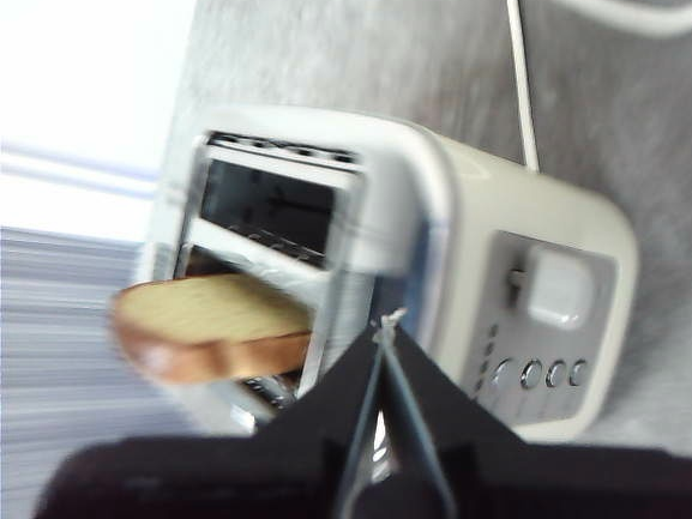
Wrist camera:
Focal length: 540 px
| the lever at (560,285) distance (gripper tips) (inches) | 3.5 |
